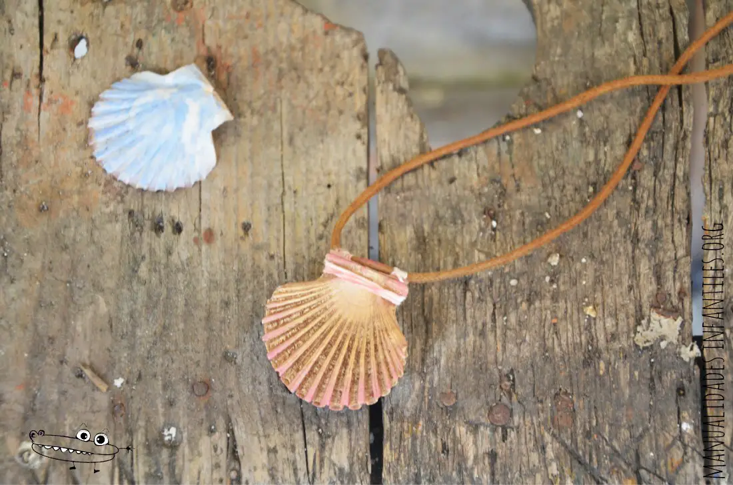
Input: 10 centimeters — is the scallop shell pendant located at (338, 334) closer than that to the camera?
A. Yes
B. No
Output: B. No
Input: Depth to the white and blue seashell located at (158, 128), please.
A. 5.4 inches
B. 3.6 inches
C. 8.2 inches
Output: C. 8.2 inches
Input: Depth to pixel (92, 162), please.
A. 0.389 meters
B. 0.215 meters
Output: B. 0.215 meters
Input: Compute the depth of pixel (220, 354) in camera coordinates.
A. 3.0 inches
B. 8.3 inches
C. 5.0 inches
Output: B. 8.3 inches
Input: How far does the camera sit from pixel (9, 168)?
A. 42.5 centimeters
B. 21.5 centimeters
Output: B. 21.5 centimeters
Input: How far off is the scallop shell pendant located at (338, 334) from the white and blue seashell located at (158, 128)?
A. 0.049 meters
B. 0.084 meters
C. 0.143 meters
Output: B. 0.084 meters
